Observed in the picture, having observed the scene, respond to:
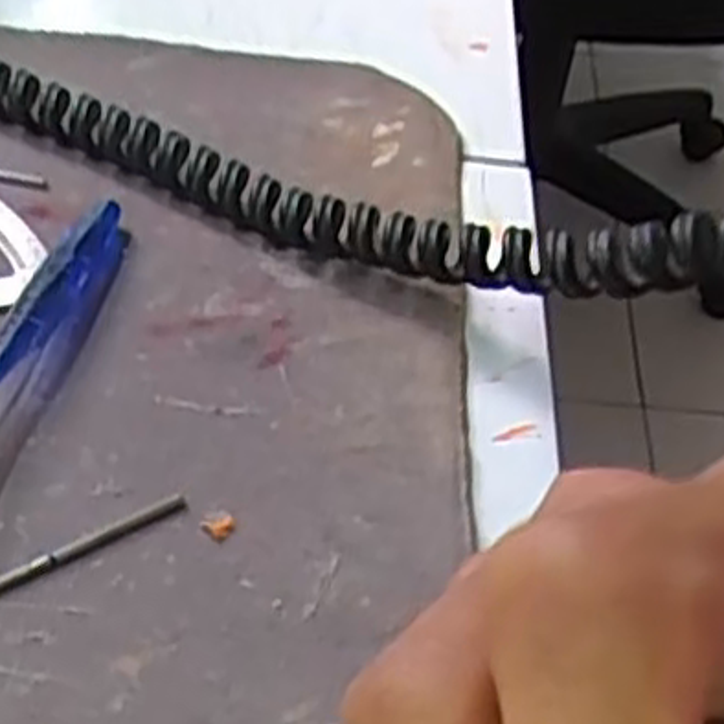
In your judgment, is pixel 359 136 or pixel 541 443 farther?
pixel 359 136

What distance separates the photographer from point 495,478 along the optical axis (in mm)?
263

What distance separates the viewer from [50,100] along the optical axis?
1.079 feet

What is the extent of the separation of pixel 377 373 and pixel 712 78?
5.207ft

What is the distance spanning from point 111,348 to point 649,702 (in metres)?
0.190

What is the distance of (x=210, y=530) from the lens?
23.9 centimetres

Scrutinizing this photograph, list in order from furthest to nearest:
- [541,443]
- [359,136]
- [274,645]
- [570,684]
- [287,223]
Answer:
[359,136], [287,223], [541,443], [274,645], [570,684]

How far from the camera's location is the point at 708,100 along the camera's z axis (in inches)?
69.40

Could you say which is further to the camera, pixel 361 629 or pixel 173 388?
pixel 173 388

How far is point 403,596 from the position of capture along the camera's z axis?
0.770ft

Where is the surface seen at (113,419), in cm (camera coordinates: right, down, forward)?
(-5.3, 1.2, 25.9)

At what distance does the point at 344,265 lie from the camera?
302 mm

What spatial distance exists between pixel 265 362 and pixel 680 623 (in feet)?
0.581

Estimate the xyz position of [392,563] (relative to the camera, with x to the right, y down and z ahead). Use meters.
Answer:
(0.006, 0.039, 0.240)

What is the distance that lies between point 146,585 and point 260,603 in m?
0.022

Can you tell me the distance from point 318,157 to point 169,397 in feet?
0.350

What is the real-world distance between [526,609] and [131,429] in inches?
6.26

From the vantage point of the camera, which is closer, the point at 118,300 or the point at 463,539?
the point at 463,539

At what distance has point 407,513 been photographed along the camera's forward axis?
24.9 centimetres

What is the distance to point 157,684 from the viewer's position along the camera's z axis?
0.213m

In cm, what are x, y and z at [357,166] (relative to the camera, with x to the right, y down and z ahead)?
(-0.2, -5.2, 34.2)

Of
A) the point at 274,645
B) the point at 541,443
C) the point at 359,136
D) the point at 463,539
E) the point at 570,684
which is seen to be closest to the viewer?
the point at 570,684

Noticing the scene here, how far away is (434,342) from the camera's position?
28.8cm
